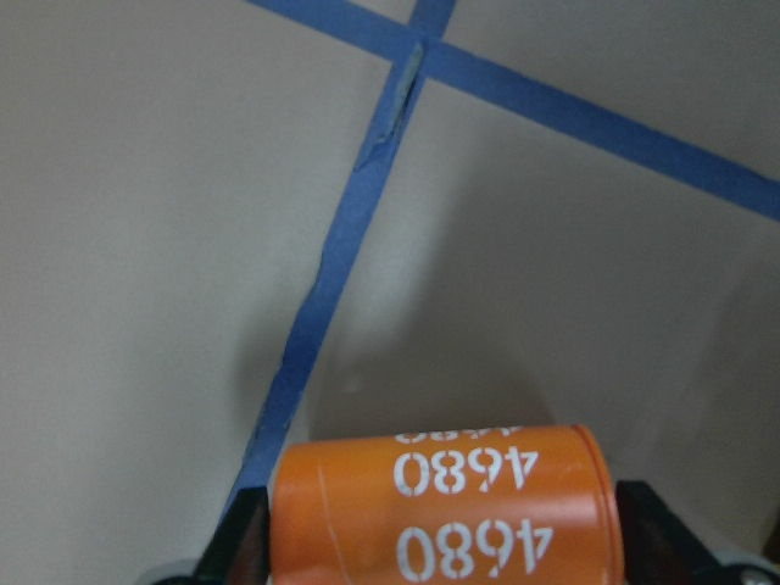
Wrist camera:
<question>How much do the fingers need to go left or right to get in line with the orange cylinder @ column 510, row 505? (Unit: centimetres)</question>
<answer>Right by 1.5 centimetres</answer>
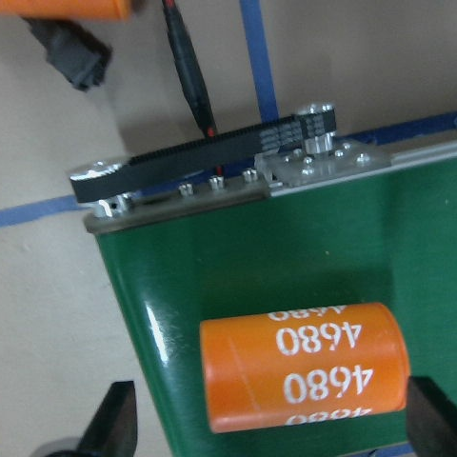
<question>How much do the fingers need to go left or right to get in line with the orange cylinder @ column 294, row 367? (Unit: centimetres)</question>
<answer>Right by 1.2 centimetres</answer>
